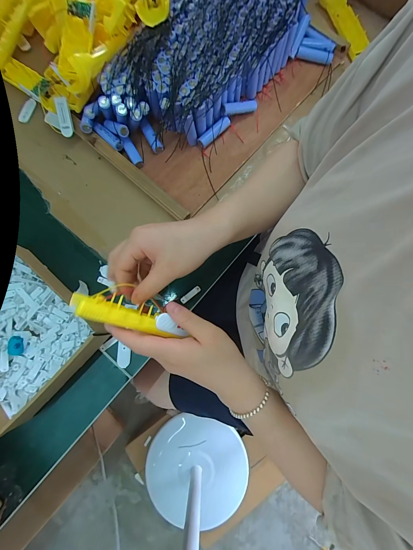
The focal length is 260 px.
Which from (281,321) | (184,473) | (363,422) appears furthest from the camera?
(184,473)

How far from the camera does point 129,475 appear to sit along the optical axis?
0.984 metres

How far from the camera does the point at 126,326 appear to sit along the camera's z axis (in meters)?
0.259

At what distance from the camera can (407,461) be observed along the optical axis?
16.6 centimetres

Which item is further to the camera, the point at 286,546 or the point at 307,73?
the point at 286,546

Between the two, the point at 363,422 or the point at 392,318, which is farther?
the point at 363,422

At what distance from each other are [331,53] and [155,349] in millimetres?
626

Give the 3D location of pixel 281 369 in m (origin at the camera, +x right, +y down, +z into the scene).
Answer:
(0.074, 0.093, 0.255)

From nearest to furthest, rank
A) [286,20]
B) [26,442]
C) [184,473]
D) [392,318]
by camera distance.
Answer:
[392,318] → [26,442] → [286,20] → [184,473]

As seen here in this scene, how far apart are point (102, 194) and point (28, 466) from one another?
43.1 cm

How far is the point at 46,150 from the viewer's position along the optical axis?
45.5 cm

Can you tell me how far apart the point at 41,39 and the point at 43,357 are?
0.586m

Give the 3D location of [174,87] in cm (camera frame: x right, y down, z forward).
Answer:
(-5.0, -29.1, 39.9)

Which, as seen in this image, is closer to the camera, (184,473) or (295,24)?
(295,24)

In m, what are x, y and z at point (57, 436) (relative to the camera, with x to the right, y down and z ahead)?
(-0.223, 0.241, 0.385)

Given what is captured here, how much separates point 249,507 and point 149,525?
1.308ft

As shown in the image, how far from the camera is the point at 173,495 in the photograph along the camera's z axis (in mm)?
874

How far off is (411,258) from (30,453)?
514mm

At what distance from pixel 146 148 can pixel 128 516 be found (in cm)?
124.7

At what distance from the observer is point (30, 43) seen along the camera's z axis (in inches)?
19.63

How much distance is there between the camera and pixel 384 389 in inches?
6.67

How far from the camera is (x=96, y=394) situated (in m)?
0.397

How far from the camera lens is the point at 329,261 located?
0.218 meters
